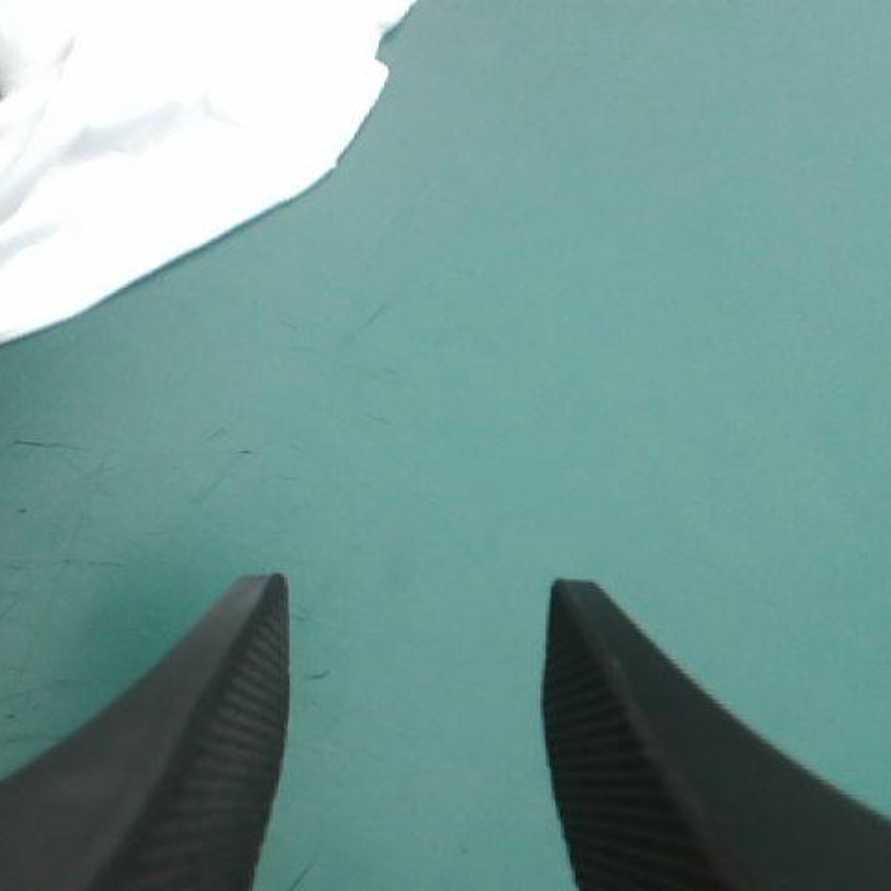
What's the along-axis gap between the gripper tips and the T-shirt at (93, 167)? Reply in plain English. That'd be 26.8 cm.
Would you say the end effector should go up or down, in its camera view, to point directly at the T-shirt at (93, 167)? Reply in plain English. Should be up.
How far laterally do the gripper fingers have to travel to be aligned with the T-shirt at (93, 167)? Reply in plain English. Roughly 12.6 cm to the left for the T-shirt at (93, 167).
